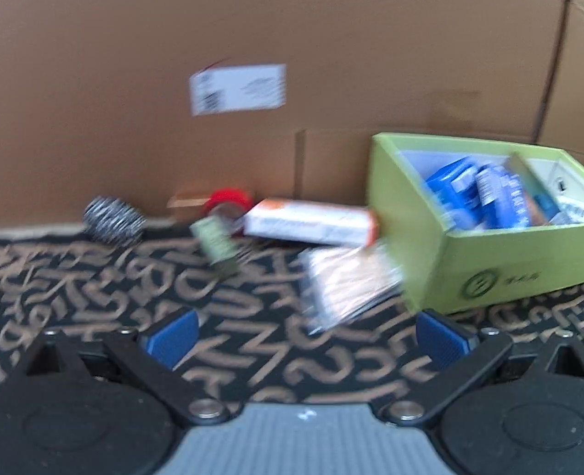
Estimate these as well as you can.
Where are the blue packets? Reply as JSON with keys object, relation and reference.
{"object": "blue packets", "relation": "in", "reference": "green box"}
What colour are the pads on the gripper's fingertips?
The fingertip pads are blue.
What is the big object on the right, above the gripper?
It is an open green box with packets inside.
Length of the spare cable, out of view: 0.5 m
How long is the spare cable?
0.5 m
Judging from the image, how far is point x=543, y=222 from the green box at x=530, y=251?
about 8.7cm
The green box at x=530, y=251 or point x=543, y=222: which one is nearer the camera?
the green box at x=530, y=251
